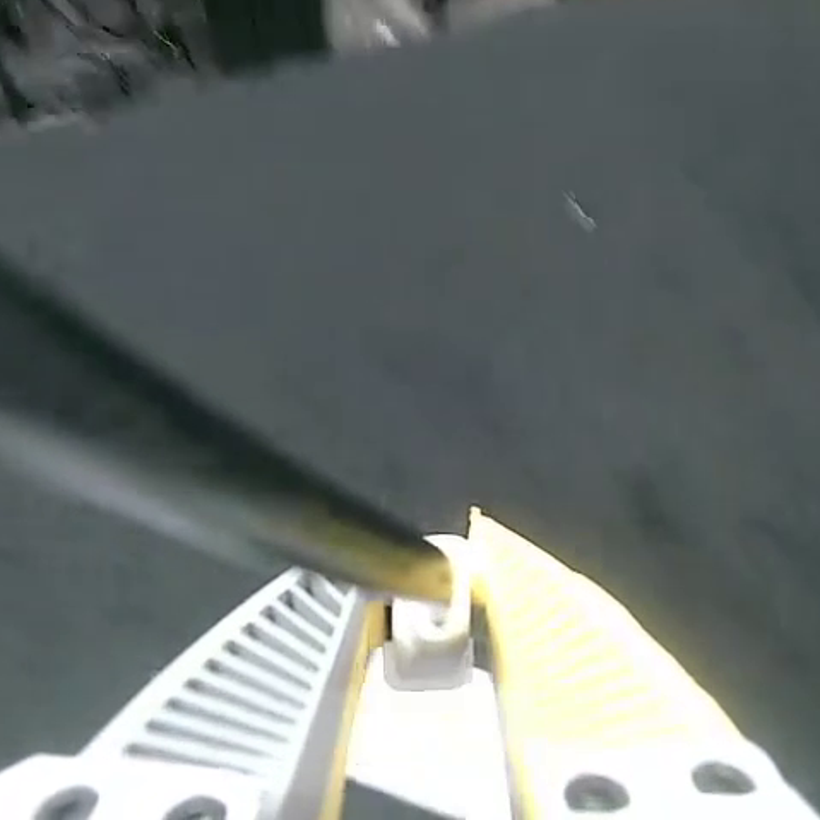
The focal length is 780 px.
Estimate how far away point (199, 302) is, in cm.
26.9
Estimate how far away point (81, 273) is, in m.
0.278
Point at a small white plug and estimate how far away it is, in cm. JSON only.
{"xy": [427, 641], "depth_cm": 11.1}
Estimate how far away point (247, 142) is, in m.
0.312
